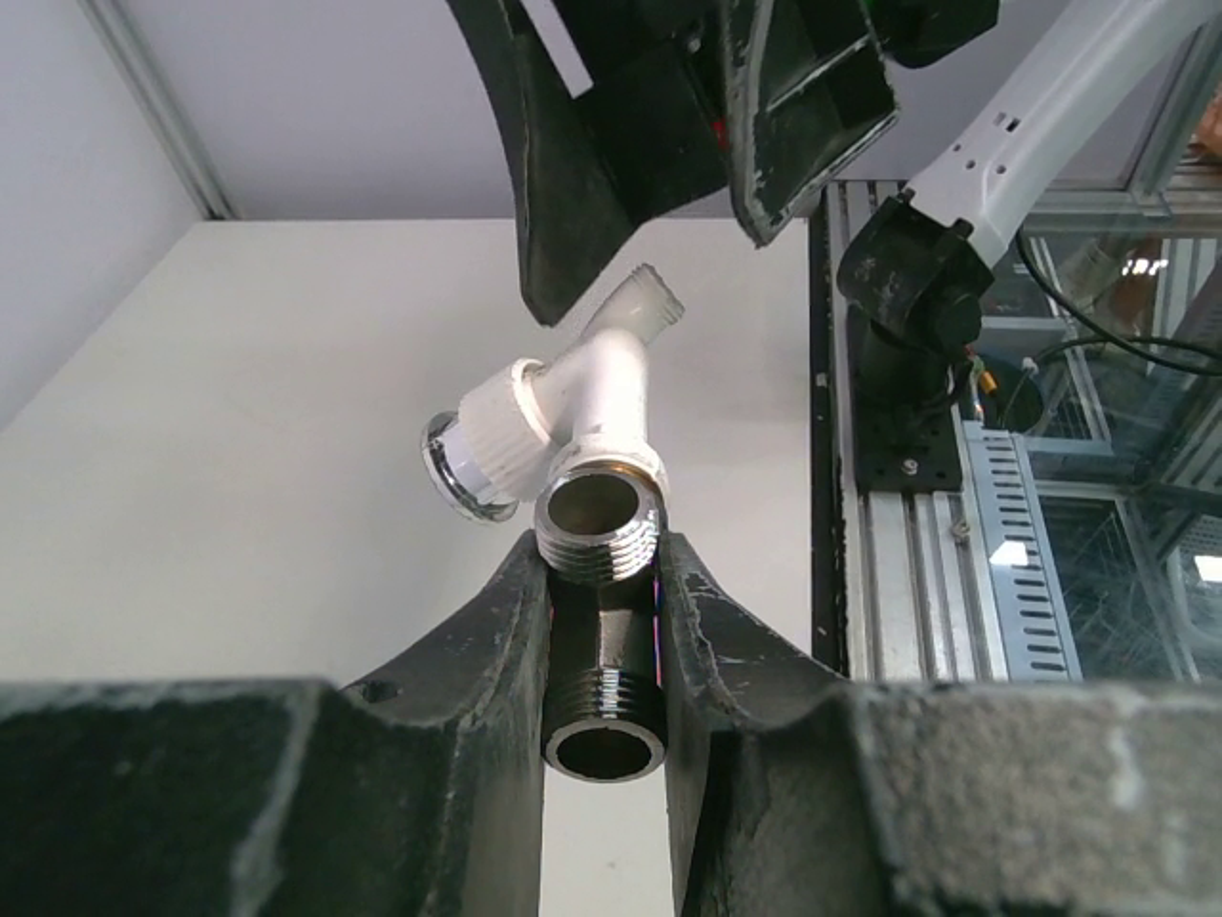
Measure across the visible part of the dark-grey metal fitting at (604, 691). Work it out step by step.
Physical size ≈ 3.2 cm
Endpoints: (604, 587), (604, 782)
Apparent size = 782 - 587 = 195 px
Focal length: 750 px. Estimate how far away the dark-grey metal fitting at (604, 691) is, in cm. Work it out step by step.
Depth = focal length × physical size / apparent size = 750 × 3.2 / 195 = 12.3 cm
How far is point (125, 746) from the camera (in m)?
0.033
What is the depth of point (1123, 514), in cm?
48.8
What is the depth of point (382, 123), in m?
0.804
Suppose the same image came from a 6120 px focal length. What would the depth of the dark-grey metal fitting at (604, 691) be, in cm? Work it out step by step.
Depth = focal length × physical size / apparent size = 6120 × 3.2 / 195 = 100.4 cm
